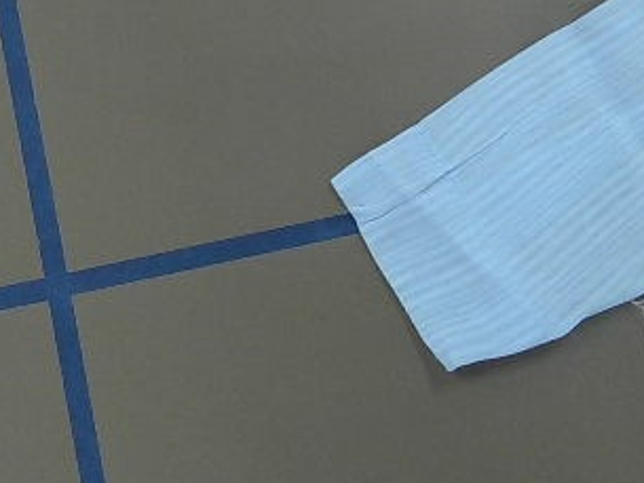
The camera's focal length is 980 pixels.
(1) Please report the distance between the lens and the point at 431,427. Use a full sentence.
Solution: In this image, the depth of the point at 431,427 is roughly 17 inches.
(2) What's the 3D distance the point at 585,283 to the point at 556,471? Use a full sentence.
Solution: The direct distance between the point at 585,283 and the point at 556,471 works out to 3 inches.
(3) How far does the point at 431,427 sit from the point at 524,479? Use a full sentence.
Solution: The distance separating the point at 524,479 and the point at 431,427 is roughly 2 inches.
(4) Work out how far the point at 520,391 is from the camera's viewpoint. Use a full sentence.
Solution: The picture puts the point at 520,391 at a depth of 18 inches.
